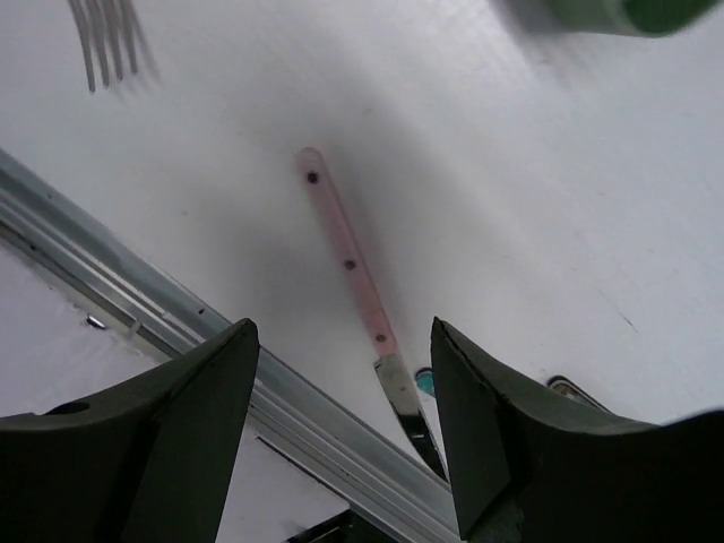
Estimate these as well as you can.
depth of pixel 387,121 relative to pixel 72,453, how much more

The additional distance from the camera to pixel 387,121, beyond pixel 72,453, is 13.5cm.

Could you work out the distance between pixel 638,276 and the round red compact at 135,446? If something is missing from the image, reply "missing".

missing

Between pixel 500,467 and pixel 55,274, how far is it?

In the real scene, pixel 55,274 and pixel 500,467 are separated by 25.9cm, point to point.

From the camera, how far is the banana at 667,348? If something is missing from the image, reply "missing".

missing

